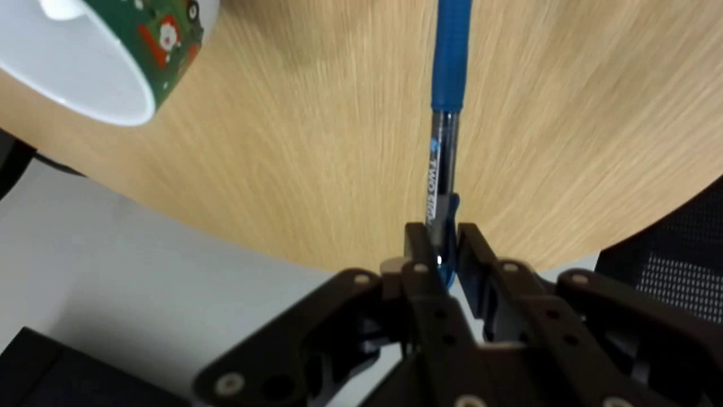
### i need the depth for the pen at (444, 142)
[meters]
The pen at (444, 142) sits 0.148 m from the camera.

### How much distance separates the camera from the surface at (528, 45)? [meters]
Seen from the camera, the surface at (528, 45) lies at a depth of 0.199 m.

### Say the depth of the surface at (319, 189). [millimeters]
Along the camera's viewing axis, the surface at (319, 189) is 423 mm out.

